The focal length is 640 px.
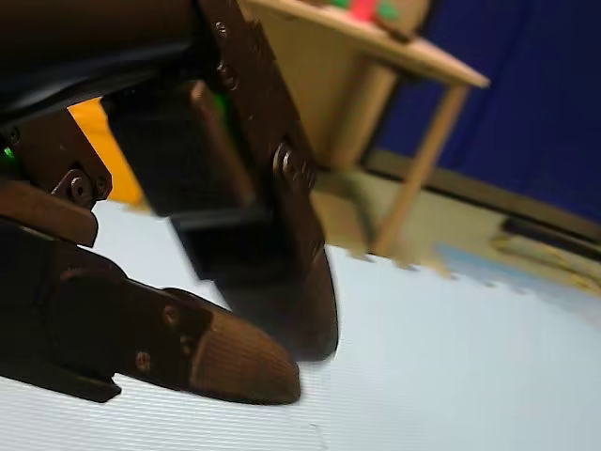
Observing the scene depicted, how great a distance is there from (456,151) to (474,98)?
230 millimetres

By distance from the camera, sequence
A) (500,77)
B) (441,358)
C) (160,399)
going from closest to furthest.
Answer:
1. (160,399)
2. (441,358)
3. (500,77)

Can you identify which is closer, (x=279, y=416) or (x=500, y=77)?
(x=279, y=416)

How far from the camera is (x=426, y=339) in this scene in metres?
0.56

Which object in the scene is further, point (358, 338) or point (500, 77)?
point (500, 77)

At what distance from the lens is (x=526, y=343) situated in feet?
2.05

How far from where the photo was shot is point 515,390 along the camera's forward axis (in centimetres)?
53.6

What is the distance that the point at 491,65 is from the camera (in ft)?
6.99

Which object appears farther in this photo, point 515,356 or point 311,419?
point 515,356

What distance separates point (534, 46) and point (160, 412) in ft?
7.41

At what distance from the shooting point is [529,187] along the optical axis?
7.968 feet

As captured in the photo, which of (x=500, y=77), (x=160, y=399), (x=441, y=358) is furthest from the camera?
(x=500, y=77)

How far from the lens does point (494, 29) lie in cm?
204.8

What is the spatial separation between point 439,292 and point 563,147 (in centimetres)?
209.0

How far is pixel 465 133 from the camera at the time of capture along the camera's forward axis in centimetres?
226.7

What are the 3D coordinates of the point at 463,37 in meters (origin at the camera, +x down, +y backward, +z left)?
(-0.800, -2.056, -0.756)

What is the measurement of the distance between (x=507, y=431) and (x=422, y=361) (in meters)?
0.10

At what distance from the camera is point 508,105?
2.23m

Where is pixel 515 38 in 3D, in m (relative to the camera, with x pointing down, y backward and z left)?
(-0.834, -2.083, -0.992)

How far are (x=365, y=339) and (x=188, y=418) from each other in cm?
19.9

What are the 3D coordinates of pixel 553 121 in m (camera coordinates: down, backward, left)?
(-0.561, -2.282, -1.233)

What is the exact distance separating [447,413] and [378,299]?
0.508 ft

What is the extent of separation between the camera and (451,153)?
2307mm
